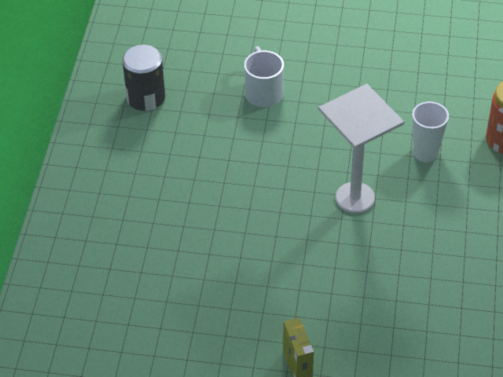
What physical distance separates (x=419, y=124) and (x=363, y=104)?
174 millimetres

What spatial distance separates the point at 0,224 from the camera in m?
3.389

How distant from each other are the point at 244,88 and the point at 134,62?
0.225 metres

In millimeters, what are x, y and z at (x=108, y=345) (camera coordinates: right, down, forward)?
(-235, 260, 2268)

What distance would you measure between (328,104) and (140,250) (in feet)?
1.368

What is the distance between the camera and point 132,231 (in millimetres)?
2423

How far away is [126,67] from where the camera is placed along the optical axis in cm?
253.4

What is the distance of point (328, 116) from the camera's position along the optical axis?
7.518ft

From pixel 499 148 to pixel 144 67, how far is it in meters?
0.667

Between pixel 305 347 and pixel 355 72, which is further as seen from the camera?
pixel 355 72

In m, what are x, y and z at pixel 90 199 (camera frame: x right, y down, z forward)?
(-0.289, 0.019, 2.471)

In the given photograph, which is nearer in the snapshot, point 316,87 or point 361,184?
point 361,184

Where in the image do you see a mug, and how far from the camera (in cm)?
[263,78], 255.5 cm

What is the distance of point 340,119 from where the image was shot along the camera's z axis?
2.287 metres

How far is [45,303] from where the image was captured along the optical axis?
7.626 ft

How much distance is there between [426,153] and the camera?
2.497 m

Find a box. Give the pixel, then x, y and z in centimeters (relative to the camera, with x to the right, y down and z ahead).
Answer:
[297,349], at (7.2, 25.2, 215.4)

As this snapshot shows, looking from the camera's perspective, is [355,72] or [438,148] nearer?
[438,148]

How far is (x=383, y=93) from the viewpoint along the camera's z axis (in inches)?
103.66
